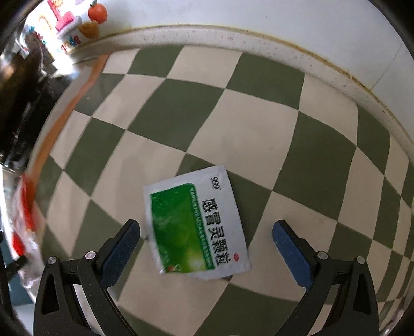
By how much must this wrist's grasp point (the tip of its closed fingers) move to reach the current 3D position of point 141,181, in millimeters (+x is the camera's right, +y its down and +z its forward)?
(-57, -32, 2)

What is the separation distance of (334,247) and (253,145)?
4.83 inches

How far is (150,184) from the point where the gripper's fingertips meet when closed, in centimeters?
5.6

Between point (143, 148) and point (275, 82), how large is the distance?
151 mm

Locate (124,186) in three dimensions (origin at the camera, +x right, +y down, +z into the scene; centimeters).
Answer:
(-7.3, 1.0, 13.2)

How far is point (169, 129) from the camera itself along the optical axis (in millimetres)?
142

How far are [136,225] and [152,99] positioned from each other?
5.11 inches

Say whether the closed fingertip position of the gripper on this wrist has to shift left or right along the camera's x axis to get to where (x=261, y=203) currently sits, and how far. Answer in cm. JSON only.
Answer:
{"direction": "right", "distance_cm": 4.2}

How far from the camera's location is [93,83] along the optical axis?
183 mm

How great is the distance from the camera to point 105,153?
0.477ft

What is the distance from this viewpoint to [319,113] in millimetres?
127

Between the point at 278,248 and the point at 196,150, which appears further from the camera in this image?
the point at 196,150

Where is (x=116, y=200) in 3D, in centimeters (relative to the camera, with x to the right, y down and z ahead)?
(-8.1, 2.3, 12.9)

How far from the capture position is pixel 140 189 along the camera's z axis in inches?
5.11

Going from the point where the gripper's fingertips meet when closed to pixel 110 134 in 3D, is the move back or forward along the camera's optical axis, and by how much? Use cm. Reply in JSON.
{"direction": "forward", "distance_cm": 2.2}

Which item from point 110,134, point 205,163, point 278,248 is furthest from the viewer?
point 110,134

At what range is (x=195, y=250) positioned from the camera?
114 mm

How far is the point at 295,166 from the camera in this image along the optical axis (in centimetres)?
12.0

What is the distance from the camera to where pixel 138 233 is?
107 mm

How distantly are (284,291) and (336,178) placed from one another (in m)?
0.112

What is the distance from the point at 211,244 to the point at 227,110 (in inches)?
4.49

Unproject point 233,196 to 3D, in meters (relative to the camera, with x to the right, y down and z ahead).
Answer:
(0.022, 0.015, 0.121)

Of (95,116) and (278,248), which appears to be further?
(95,116)

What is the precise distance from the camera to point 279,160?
123 mm

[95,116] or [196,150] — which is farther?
[95,116]

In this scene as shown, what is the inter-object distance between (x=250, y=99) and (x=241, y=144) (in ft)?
0.158

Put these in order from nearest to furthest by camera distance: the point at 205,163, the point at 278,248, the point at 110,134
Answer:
1. the point at 278,248
2. the point at 205,163
3. the point at 110,134
